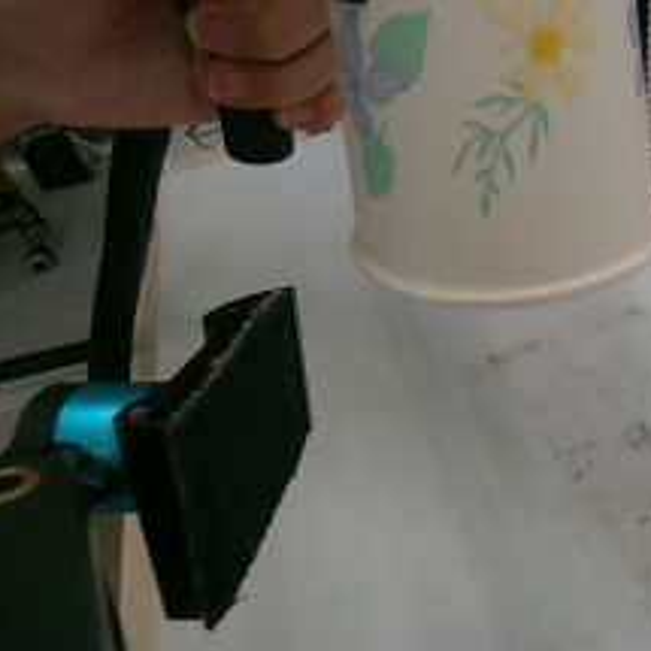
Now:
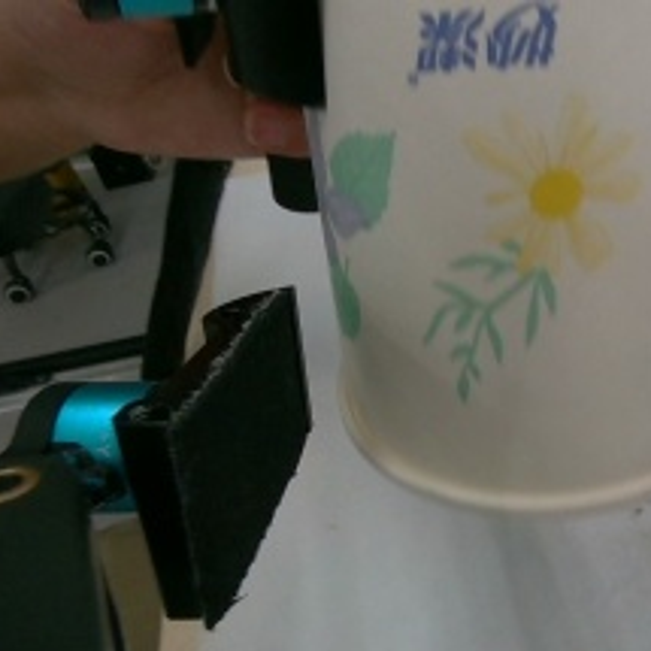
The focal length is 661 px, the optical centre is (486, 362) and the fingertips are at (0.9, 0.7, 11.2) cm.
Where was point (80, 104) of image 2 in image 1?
[29, 79]
